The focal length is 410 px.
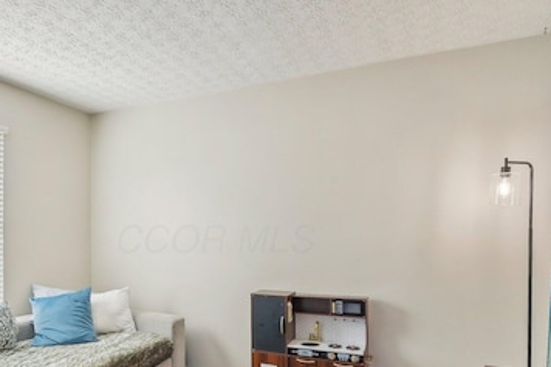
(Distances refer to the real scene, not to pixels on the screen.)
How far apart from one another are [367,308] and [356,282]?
0.24 metres

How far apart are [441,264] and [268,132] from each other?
1.76 meters

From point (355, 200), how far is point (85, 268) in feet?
9.30

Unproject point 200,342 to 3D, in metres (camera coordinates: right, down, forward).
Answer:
(-0.73, 1.54, 3.66)

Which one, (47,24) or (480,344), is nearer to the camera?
(47,24)

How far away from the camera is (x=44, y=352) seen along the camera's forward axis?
264 centimetres

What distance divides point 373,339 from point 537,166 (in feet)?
5.47

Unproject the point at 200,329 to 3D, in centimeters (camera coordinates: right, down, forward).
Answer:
(-73, 141, 368)

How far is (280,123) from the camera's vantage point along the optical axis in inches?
146

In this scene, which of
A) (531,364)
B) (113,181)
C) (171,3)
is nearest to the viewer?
(171,3)

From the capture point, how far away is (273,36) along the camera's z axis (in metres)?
2.90

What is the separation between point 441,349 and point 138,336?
237 centimetres

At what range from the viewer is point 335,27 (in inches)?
112

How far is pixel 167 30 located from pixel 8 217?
6.96 ft

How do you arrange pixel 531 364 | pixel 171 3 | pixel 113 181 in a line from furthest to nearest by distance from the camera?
pixel 113 181
pixel 531 364
pixel 171 3

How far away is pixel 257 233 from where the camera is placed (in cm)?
364

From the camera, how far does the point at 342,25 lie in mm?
2824

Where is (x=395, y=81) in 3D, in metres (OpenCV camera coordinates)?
(0.89, -0.76, 3.46)

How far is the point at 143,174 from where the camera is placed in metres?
4.04

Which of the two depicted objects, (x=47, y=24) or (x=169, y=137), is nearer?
(x=47, y=24)

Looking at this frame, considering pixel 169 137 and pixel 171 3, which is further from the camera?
pixel 169 137

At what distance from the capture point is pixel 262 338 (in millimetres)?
3224

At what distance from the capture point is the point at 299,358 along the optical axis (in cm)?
312
